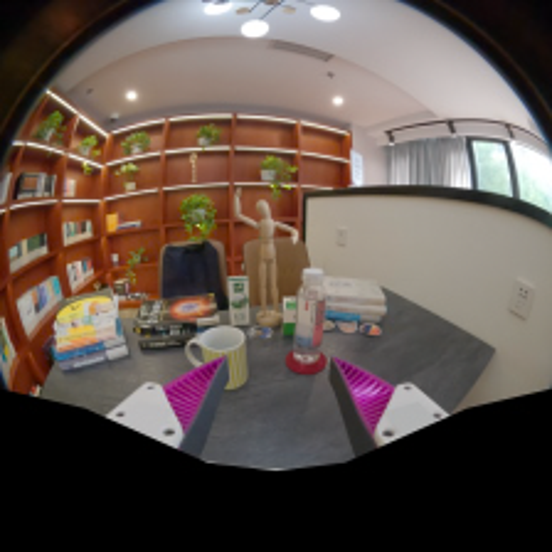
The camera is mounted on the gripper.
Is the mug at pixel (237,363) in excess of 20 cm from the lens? Yes
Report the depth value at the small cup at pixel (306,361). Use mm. The camera is 413 mm from the small cup at pixel (306,361).
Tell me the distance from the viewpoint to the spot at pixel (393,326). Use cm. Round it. Its depth is about 54 cm.
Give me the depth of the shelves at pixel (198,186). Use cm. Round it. It's 212 cm away.
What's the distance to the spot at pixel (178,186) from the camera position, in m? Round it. I'd estimate 2.04 m.
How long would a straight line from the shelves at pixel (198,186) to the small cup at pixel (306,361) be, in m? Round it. 2.26 m or so.
